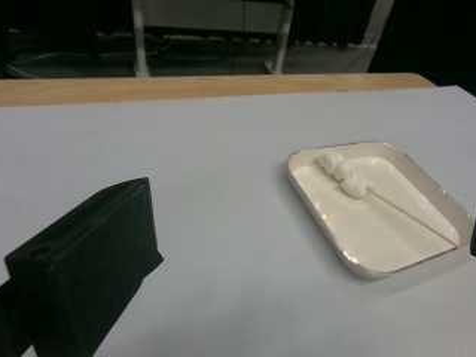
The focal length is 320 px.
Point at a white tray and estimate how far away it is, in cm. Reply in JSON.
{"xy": [381, 241], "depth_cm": 28.6}
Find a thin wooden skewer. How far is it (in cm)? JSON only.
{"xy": [380, 197], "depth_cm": 32.7}
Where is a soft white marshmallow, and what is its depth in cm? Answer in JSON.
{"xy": [344, 168], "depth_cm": 32.6}
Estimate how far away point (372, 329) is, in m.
0.226
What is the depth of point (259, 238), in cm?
26.5
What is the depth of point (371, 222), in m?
0.301
